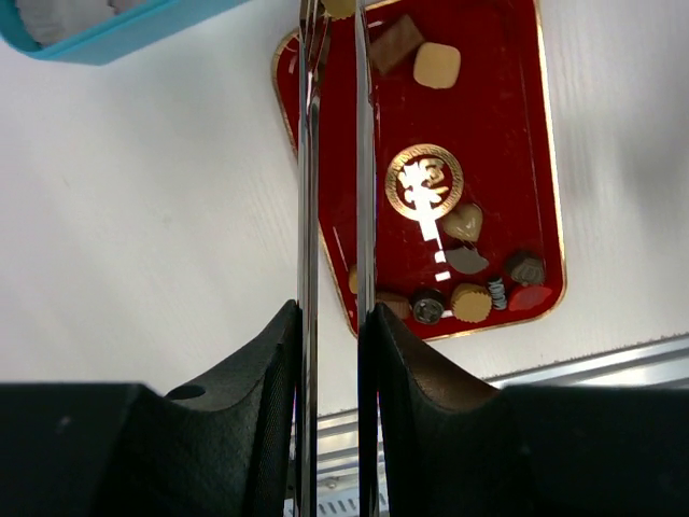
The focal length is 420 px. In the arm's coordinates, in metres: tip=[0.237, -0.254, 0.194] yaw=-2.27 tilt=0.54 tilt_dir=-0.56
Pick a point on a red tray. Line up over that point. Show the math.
Red tray: at (491, 119)
Where the gripper would land: (357, 205)
Offset right in the image ≈ 0.091 m
Offset up in the image ≈ 0.063 m
Image right, in the arm's axes = (cos(yaw), sin(yaw)) = (cos(-2.27), sin(-2.27)) = (-0.644, -0.765)
Image up, in the arm's axes = (-sin(yaw), cos(yaw)) = (0.765, -0.644)
Move = offset right * image right + offset up * image up = 0.091 * (-0.644, -0.765) + 0.063 * (0.765, -0.644) = (-0.010, -0.110) m
New position = tip + move = (0.237, -0.254) + (-0.010, -0.110) = (0.227, -0.364) m
Length of the move = sqrt((-0.010)^2 + (-0.110)^2) = 0.110 m
Lined up before the move (within 0.02 m)? 0.110 >= 0.02, so no
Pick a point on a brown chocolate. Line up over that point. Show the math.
Brown chocolate: at (403, 38)
Where the gripper would land: (357, 205)
Offset right in the image ≈ 0.027 m
Offset up in the image ≈ 0.110 m
Image right, in the arm's axes = (cos(yaw), sin(yaw)) = (cos(-2.27), sin(-2.27)) = (-0.644, -0.765)
Image up, in the arm's axes = (-sin(yaw), cos(yaw)) = (0.765, -0.644)
Move = offset right * image right + offset up * image up = 0.027 * (-0.644, -0.765) + 0.110 * (0.765, -0.644) = (0.067, -0.091) m
New position = tip + move = (0.237, -0.254) + (0.067, -0.091) = (0.304, -0.345) m
Length of the move = sqrt(0.067^2 + (-0.091)^2) = 0.113 m
Lined up before the move (within 0.02 m)? 0.113 >= 0.02, so no
